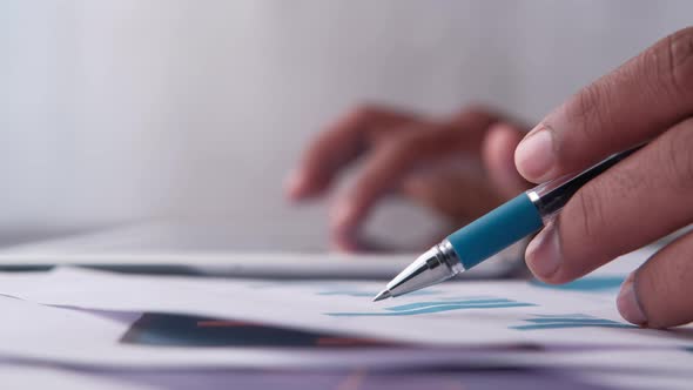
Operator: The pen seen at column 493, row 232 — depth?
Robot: 0.268 m
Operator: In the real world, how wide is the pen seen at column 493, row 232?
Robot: 0.011 m
